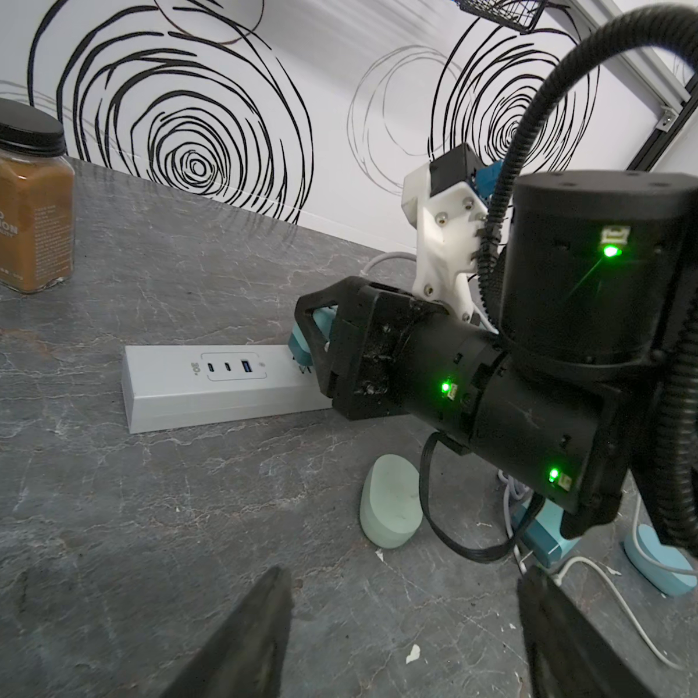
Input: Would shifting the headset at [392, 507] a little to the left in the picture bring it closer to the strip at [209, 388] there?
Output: yes
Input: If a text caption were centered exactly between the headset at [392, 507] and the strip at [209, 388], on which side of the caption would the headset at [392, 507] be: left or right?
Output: right
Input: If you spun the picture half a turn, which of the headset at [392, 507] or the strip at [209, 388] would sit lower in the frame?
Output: the strip
